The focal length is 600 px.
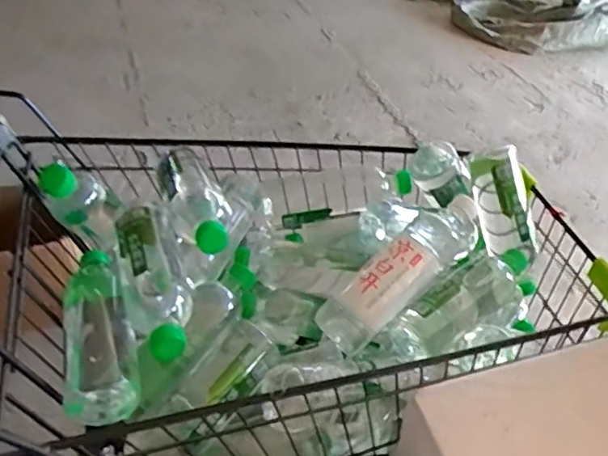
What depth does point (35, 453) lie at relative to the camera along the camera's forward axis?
433mm

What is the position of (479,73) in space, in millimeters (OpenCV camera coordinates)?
(751, -664, 2582)

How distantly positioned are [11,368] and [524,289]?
60.8 cm

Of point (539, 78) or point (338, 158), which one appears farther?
point (539, 78)

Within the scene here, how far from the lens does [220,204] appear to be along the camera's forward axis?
2.163 feet

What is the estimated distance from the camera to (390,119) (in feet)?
7.839

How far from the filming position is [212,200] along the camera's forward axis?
2.234 ft

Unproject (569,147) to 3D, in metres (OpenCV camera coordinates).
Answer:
(0.971, -0.294, 2.200)

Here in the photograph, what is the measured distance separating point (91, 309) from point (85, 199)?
0.391ft

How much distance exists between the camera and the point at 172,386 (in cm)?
59.5

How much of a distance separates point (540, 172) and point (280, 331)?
1585mm

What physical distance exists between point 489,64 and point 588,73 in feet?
1.417

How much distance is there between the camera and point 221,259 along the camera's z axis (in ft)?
2.280

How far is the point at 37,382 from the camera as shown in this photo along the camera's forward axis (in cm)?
51.4

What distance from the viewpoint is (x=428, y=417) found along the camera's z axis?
0.558 meters

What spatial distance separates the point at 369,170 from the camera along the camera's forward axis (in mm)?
833

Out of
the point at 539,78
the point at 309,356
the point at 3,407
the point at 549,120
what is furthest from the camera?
the point at 539,78

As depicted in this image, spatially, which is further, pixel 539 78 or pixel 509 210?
pixel 539 78

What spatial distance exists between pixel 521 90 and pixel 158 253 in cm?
223.8

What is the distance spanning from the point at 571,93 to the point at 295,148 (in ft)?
6.988

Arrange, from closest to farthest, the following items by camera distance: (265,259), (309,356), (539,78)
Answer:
(309,356), (265,259), (539,78)

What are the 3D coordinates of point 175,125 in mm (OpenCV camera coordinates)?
(-517, -410, 2412)
